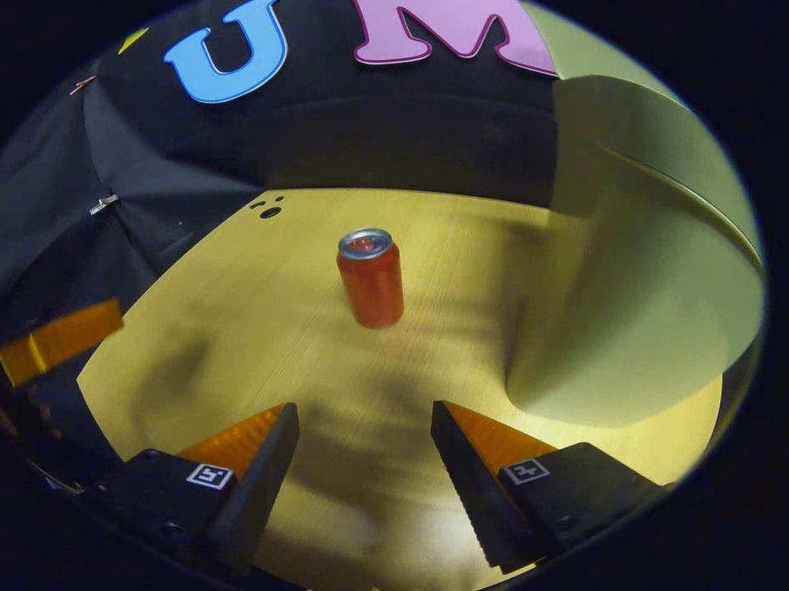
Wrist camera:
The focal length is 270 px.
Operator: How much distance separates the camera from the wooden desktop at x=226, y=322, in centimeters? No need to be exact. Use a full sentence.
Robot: From the viewpoint of this photo, the wooden desktop at x=226, y=322 is 37 cm away.
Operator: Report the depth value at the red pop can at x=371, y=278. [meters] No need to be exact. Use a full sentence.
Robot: The estimated depth of the red pop can at x=371, y=278 from the camera is 0.26 m.
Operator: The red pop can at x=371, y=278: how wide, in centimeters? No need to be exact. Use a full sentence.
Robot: For the red pop can at x=371, y=278, the width is 6 cm.
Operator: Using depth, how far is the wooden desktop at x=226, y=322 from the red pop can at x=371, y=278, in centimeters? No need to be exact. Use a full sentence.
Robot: Measured in 3D, the distance from the wooden desktop at x=226, y=322 to the red pop can at x=371, y=278 is 25 cm.
